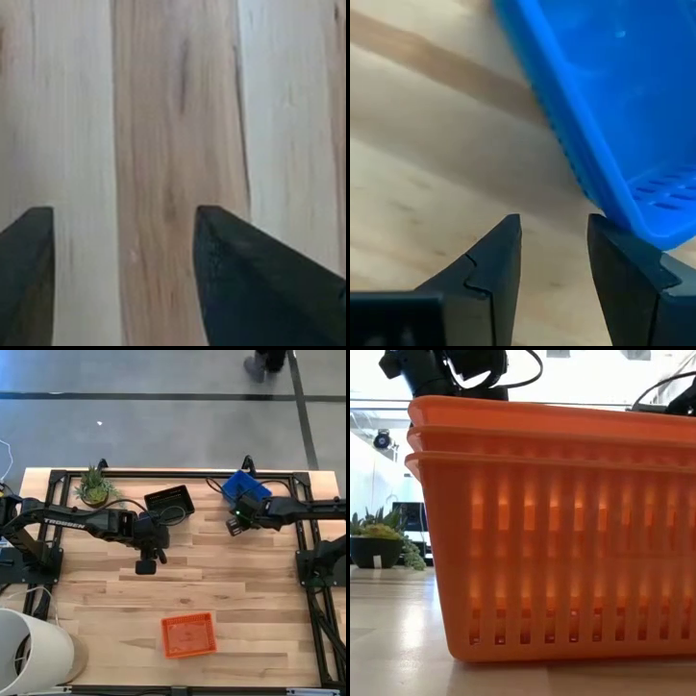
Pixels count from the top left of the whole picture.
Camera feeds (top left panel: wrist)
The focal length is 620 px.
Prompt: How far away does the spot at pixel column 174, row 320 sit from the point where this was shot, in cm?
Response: 20.4 centimetres.

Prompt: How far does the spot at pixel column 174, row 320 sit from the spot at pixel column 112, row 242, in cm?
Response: 3.1 centimetres.

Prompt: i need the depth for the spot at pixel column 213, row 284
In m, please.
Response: 0.097 metres.

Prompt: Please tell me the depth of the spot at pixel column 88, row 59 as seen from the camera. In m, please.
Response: 0.207 metres.

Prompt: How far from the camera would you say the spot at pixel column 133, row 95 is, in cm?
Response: 20.7 centimetres.

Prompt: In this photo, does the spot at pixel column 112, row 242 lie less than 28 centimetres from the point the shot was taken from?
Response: Yes.

